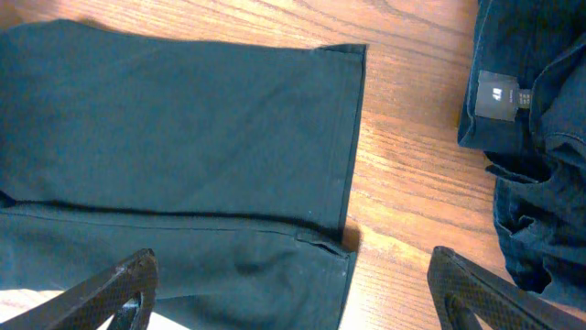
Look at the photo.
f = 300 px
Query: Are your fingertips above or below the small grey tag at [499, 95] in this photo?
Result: Below
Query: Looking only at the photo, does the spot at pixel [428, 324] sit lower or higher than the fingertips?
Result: Lower
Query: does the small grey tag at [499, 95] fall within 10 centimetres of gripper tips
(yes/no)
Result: No
